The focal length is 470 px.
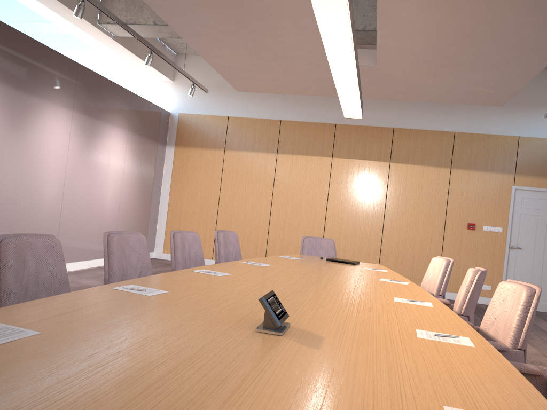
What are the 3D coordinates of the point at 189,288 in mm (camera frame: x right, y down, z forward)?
(-465, 459, 2617)

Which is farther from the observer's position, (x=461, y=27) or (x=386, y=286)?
(x=461, y=27)

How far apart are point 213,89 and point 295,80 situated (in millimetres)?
3401

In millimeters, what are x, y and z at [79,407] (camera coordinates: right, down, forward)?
(-420, 440, 1028)

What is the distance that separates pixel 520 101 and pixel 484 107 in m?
0.59

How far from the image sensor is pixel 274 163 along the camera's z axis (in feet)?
30.6

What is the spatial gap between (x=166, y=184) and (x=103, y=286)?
759 cm

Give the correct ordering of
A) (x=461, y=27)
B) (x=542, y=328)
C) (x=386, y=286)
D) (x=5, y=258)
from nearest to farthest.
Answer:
(x=5, y=258)
(x=386, y=286)
(x=461, y=27)
(x=542, y=328)

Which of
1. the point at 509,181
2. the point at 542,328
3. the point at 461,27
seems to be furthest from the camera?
the point at 509,181

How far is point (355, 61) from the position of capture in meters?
3.59

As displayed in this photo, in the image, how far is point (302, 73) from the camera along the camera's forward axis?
6325 mm

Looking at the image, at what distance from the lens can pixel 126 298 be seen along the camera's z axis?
7.15 ft

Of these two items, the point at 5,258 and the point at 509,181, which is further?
the point at 509,181

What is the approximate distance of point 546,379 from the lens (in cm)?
224

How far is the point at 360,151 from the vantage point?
29.5 ft

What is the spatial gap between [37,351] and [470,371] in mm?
1385

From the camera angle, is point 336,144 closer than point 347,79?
No

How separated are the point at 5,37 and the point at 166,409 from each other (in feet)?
18.9

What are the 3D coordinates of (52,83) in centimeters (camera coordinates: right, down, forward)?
(-295, -162, 632)

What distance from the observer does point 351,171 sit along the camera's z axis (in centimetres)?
901

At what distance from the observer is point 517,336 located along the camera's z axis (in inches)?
107

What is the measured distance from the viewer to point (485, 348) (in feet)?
6.50

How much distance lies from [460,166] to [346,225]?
2.30 metres
